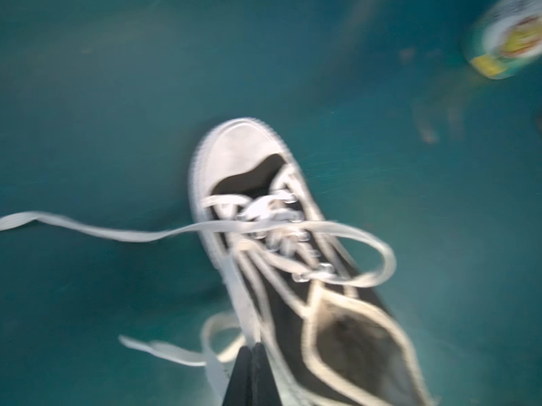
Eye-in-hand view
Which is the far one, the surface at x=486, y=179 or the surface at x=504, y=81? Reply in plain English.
Of the surface at x=486, y=179 and the surface at x=504, y=81, the more distant from the viewpoint is the surface at x=504, y=81.

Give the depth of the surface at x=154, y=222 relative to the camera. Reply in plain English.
From the lens, the surface at x=154, y=222 is about 18.6 centimetres away.

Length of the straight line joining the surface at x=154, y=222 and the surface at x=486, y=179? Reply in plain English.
The straight-line distance between the surface at x=154, y=222 and the surface at x=486, y=179 is 36.7 centimetres.

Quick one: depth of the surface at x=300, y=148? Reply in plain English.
From the viewpoint of this photo, the surface at x=300, y=148 is 23.9 centimetres away.

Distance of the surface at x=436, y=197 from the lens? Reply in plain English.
The range from the camera to the surface at x=436, y=197 is 26.8 centimetres.

